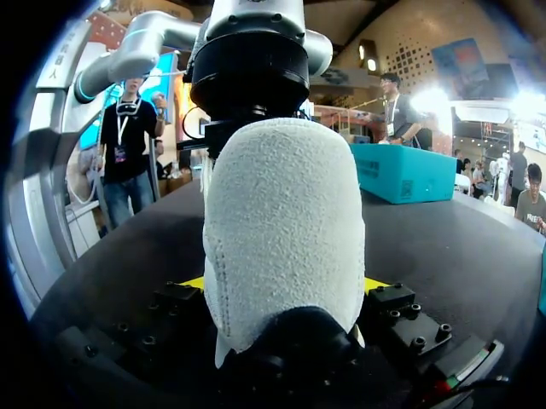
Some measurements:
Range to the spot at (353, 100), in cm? around 543.4 cm
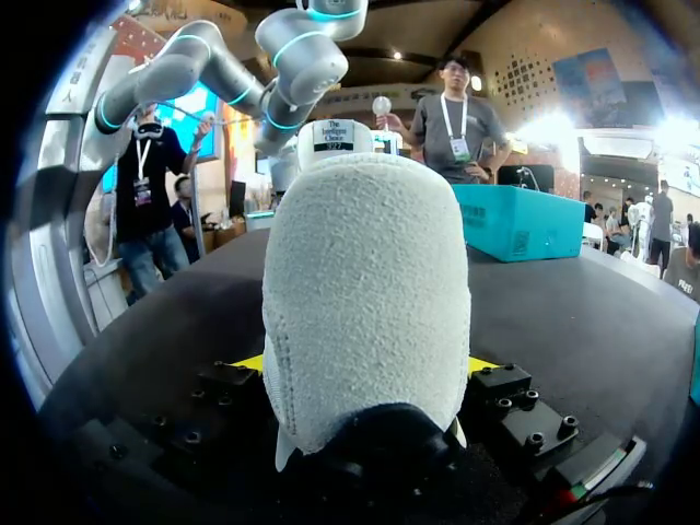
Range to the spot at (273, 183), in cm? around 182.6 cm
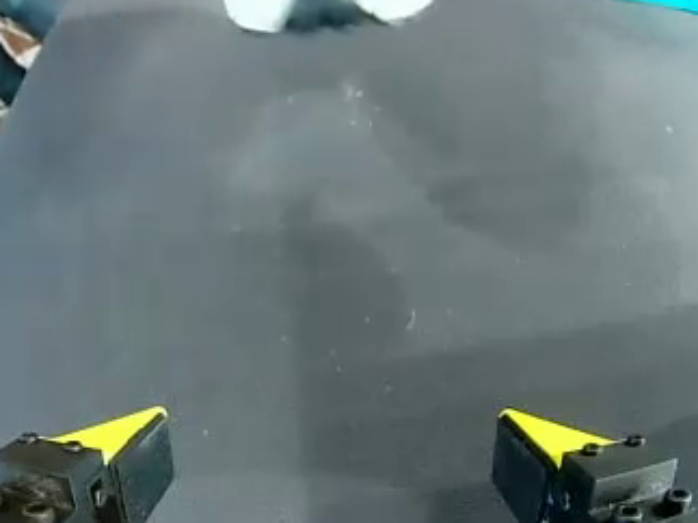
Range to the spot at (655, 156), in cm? around 28.7 cm
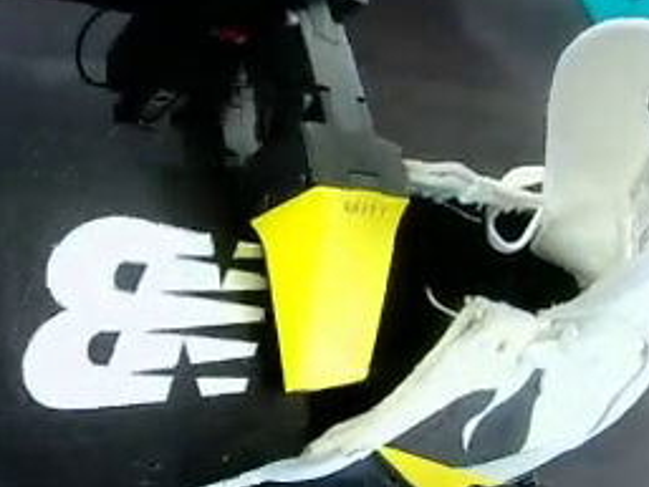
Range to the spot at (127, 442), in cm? around 7.7 cm
